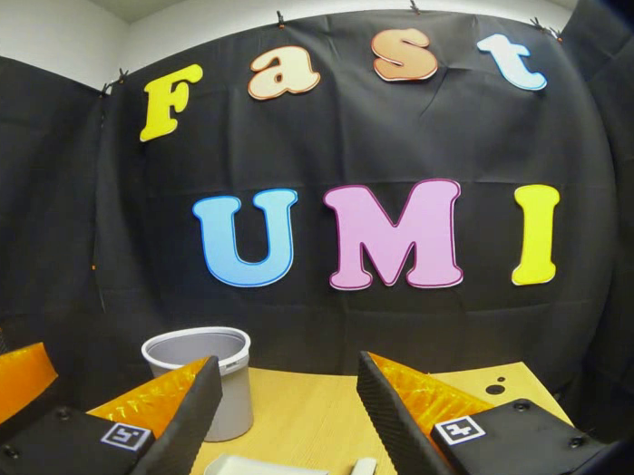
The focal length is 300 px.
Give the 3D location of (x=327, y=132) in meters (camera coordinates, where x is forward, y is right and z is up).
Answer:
(0.576, 0.028, 0.248)

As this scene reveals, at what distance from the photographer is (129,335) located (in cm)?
70.7

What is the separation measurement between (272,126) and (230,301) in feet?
1.569

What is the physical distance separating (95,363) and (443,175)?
106.1 cm

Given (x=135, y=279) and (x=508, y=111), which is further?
(x=135, y=279)

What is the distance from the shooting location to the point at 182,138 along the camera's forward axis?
65.0 centimetres

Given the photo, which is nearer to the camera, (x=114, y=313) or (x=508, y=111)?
(x=508, y=111)

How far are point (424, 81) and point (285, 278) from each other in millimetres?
591

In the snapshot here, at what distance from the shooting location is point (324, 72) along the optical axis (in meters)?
0.559

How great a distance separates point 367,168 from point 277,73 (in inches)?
13.18

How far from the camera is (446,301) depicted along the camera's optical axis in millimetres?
568

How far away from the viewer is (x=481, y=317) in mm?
553

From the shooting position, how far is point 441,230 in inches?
21.83

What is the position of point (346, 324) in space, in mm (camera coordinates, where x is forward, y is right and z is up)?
(618, 68, -219)

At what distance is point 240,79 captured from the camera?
23.62 inches

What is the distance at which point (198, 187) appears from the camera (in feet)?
2.151
